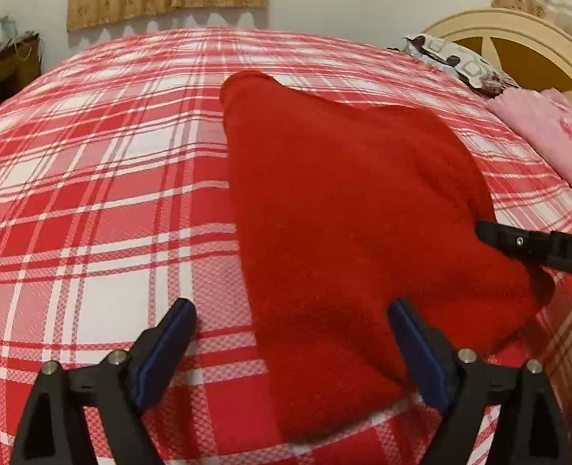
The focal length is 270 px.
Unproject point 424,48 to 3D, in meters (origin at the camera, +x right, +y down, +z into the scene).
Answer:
(0.652, -0.863, 0.917)

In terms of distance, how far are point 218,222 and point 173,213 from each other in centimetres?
3.2

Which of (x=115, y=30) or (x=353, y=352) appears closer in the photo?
(x=353, y=352)

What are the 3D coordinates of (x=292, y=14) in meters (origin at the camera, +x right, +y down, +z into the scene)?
(0.043, -1.585, 1.473)

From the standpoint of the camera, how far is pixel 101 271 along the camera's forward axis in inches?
5.02

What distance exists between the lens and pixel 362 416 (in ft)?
0.298

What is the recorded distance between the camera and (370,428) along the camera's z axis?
0.090 meters

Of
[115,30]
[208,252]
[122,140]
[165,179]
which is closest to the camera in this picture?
[208,252]

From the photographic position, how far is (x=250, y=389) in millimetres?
100

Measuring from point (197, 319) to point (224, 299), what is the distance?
0.020m

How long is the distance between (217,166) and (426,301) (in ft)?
0.568

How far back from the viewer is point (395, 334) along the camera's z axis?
10.0cm

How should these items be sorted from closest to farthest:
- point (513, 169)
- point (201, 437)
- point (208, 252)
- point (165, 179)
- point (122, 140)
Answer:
1. point (201, 437)
2. point (208, 252)
3. point (165, 179)
4. point (122, 140)
5. point (513, 169)

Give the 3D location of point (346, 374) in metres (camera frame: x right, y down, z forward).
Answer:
(0.024, 0.057, 0.095)

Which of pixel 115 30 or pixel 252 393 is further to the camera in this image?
pixel 115 30

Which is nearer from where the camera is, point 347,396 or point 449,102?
point 347,396

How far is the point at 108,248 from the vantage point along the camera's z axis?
0.138 m

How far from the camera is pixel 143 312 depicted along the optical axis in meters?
0.117

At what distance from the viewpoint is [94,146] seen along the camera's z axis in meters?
0.211

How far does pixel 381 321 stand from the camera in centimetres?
10.5

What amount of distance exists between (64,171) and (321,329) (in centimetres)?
25.6

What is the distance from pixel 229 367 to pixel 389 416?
0.076m

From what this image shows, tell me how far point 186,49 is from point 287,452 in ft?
2.400
